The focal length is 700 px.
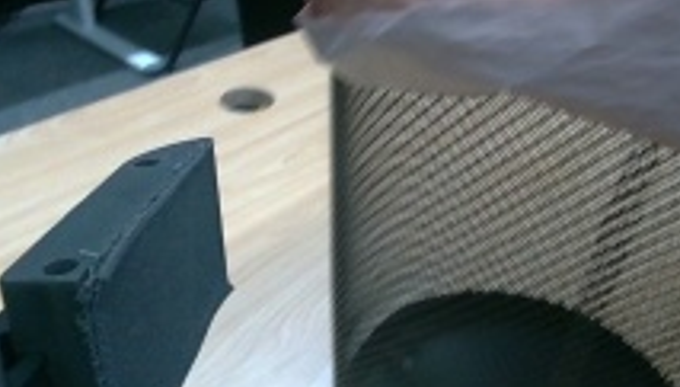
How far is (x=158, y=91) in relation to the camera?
2.171 feet

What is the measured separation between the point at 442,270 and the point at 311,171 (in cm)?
37.0

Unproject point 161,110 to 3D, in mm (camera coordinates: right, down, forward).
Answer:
(-156, -74, 632)

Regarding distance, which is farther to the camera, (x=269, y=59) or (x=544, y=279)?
(x=269, y=59)

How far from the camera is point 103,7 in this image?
8.270ft

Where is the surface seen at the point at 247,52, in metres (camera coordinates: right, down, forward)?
(-0.095, -0.148, 0.741)

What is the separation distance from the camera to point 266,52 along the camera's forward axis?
0.743m

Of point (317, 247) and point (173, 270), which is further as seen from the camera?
point (317, 247)

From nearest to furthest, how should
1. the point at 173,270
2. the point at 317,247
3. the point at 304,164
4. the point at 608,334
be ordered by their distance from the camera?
the point at 173,270 < the point at 608,334 < the point at 317,247 < the point at 304,164

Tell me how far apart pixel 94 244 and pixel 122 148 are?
0.532 m

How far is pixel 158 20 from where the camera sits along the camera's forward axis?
96.25 inches

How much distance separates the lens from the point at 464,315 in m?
0.203

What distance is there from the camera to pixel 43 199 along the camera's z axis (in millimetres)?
523

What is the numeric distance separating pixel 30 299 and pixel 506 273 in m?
0.140

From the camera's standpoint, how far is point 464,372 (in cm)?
21.3

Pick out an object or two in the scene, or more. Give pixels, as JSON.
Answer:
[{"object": "black mesh bin", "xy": [541, 270]}]

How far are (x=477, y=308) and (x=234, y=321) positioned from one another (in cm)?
25.7

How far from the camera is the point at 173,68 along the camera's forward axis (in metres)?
2.181
